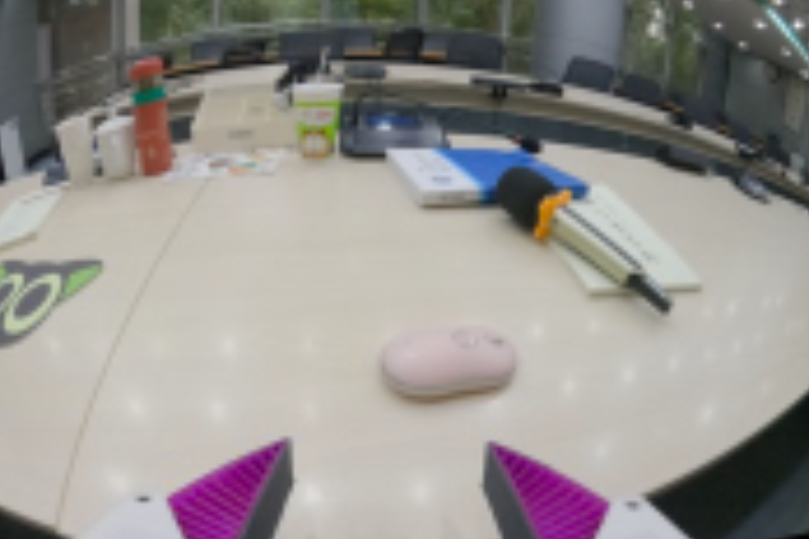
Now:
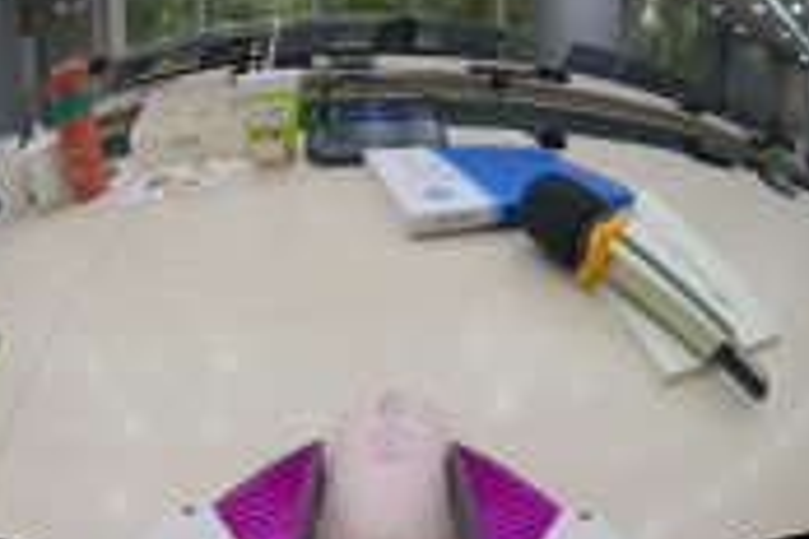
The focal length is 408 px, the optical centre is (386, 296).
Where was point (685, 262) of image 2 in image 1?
[622, 232]
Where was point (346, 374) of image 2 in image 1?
[384, 276]
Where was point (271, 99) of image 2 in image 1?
[321, 106]
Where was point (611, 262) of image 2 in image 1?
[556, 224]
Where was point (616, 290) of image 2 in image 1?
[561, 243]
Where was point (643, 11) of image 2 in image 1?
[648, 25]
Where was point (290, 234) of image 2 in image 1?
[337, 202]
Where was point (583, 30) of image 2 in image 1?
[584, 43]
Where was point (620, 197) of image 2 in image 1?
[577, 187]
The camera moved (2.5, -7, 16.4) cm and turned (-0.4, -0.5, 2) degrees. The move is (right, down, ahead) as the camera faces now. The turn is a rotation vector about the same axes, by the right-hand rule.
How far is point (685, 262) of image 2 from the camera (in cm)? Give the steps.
Match in image 1: (622, 232)
Lens distortion: too large to triangulate
Depth by eye ≈ 33.9 cm
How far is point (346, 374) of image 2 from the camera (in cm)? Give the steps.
Match in image 1: (384, 276)
Lens distortion: small
Without the rotation = (384, 276) rotated by (0.4, 0.5, -2) degrees = (387, 273)
Disparity in y = 273 − 374 = -101 px
Pixels from centre = 273 − 296 = -23 px
Depth = (focal length × move down − pixels from centre × move ahead) ÷ disparity = (408 × (-7) − (-23) × 16.4) ÷ (-101) = (-2856 − (-377.2)) ÷ (-101) = -2478.8 ÷ (-101) = 24.5 cm
